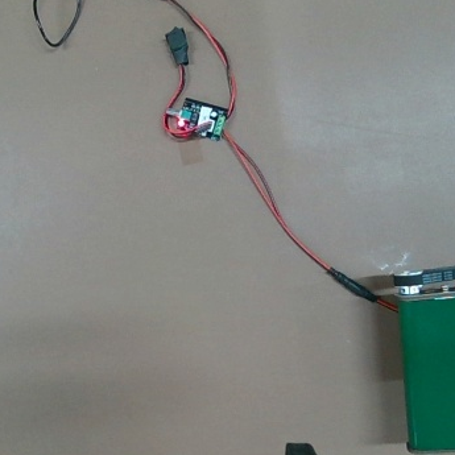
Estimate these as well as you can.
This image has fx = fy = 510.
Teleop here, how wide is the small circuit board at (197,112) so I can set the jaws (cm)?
about 3.5 cm
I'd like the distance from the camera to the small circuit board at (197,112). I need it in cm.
about 55.1 cm
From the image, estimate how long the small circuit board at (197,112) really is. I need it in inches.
about 2.0 in
